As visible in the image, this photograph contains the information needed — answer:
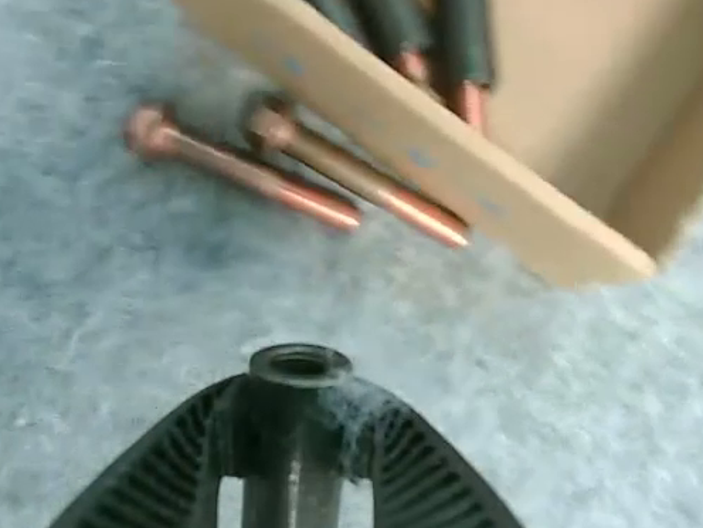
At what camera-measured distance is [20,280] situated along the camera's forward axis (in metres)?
0.189

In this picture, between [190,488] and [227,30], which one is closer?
[190,488]

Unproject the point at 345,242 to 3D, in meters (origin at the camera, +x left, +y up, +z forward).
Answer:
(0.002, 0.007, 0.199)

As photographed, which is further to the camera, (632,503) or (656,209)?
(632,503)

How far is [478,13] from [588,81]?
44 millimetres

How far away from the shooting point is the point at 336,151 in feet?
0.636

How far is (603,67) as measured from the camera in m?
0.208

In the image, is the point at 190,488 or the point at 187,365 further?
the point at 187,365

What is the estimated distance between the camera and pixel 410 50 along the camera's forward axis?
0.191 metres

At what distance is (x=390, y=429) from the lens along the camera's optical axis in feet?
0.358

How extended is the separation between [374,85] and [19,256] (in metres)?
0.118

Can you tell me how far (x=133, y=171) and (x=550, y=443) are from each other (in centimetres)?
15.3

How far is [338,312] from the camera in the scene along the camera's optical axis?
197 mm

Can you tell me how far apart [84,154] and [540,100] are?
0.143 metres

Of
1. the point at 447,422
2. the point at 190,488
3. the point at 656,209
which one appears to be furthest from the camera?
the point at 447,422

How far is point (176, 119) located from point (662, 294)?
161mm

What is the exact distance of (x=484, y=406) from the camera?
0.198 m

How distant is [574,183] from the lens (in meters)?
0.203

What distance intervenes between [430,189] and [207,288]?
7.4cm

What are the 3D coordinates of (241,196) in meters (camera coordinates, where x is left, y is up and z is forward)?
(0.034, 0.021, 0.198)

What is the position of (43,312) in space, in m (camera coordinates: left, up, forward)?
(0.092, -0.015, 0.189)

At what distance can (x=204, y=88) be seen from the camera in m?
0.200

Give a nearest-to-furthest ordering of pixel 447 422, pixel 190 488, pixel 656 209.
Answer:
1. pixel 190 488
2. pixel 656 209
3. pixel 447 422
